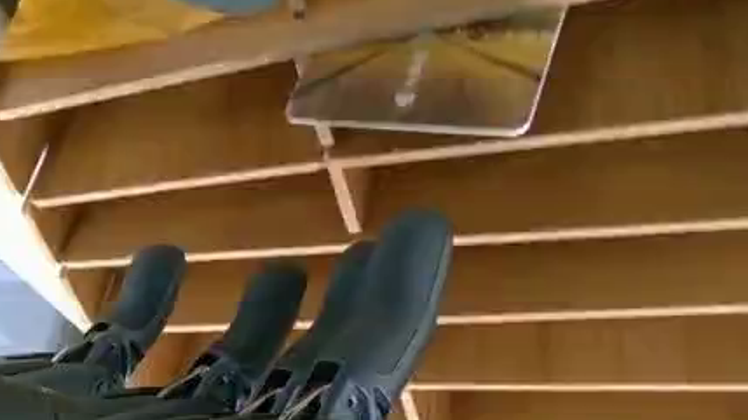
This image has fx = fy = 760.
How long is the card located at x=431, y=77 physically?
Approximately 5.7 cm
